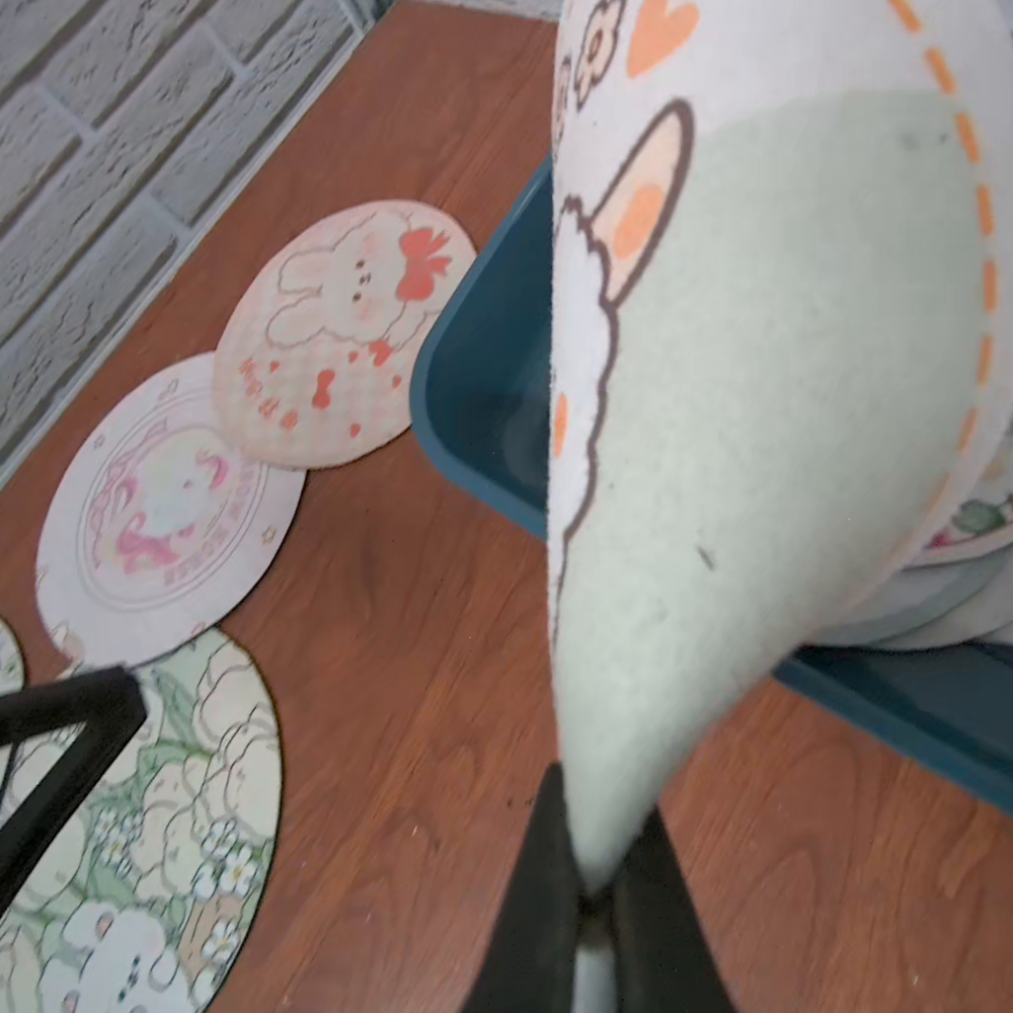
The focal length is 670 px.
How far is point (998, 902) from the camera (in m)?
0.221
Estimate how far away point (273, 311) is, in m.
0.414
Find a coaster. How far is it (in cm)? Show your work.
Position in the image: (166, 521)
Endpoints: (40, 612), (240, 454)
Size in pixels = sqrt((240 - 40)^2 + (612 - 454)^2) = 255 px
Actual size: about 13.4 cm
Distance from the camera = focal length * actual size / size in pixels = 670 * 13.4 / 255 = 35.2 cm
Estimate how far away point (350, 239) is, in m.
0.426
